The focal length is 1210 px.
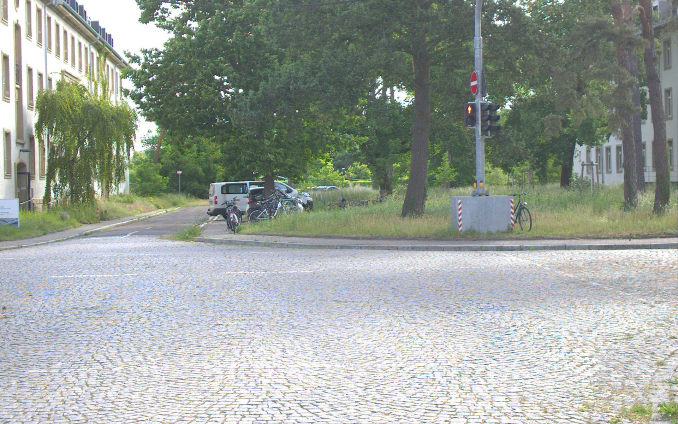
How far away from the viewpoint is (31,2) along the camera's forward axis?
58.8 meters

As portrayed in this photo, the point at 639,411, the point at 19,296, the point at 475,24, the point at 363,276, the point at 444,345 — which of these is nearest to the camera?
the point at 639,411

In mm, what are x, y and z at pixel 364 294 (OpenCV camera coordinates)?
(380, 1178, 16601)

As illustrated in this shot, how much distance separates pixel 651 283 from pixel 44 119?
4795cm

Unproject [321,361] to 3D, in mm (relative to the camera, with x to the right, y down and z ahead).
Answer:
(-135, 1305, 10326)

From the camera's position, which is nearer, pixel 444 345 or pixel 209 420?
pixel 209 420

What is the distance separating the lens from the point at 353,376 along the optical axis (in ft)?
31.7

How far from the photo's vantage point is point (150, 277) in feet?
64.7

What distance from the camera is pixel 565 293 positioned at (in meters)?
16.5

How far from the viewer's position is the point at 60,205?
56113 mm

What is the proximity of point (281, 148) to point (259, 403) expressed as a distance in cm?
4220

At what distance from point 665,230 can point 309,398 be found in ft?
74.8

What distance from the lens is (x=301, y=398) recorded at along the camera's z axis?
855cm

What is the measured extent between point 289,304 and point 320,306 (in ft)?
1.70

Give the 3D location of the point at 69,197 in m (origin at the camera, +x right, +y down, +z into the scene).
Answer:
(-13.34, -0.52, 60.32)

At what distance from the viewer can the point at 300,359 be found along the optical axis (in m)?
10.5

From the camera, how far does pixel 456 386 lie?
9.14 m

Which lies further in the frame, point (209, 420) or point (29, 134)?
point (29, 134)

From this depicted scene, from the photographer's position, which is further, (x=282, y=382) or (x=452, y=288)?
(x=452, y=288)

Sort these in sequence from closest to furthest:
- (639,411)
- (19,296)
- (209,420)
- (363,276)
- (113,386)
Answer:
1. (209,420)
2. (639,411)
3. (113,386)
4. (19,296)
5. (363,276)

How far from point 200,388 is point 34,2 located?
5385cm

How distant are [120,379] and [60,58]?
195ft

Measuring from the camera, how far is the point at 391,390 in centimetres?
887
